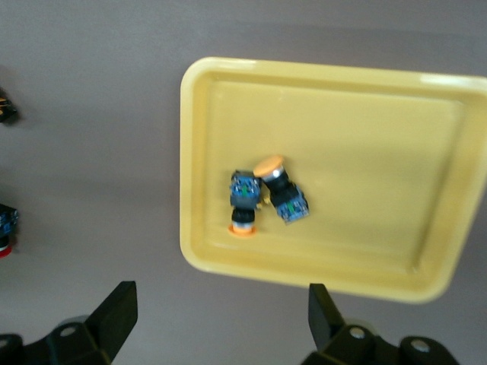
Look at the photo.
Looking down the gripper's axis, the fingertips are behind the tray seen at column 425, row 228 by 19 cm.
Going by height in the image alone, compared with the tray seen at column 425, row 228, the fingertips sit lower.
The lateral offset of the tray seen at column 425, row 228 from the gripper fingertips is 24 cm right.
